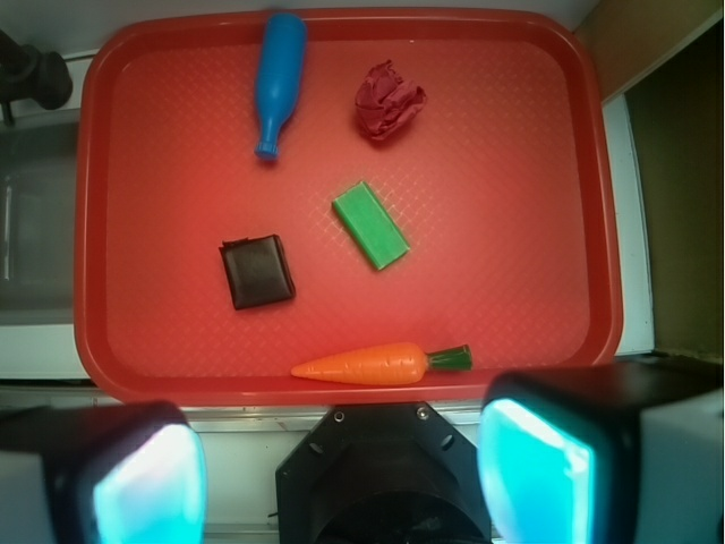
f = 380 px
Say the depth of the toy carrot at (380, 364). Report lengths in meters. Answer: In this image, the depth of the toy carrot at (380, 364) is roughly 0.265 meters.
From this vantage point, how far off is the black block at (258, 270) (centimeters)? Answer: The range from the camera to the black block at (258, 270) is 27.4 centimeters.
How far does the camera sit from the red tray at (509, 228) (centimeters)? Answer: Looking through the camera, the red tray at (509, 228) is about 29.6 centimeters away.
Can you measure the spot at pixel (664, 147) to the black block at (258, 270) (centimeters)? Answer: The distance separating the spot at pixel (664, 147) and the black block at (258, 270) is roughly 32.8 centimeters.
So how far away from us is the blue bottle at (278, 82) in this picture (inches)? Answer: The distance from the camera to the blue bottle at (278, 82) is 11.0 inches.
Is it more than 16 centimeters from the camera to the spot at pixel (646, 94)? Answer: Yep
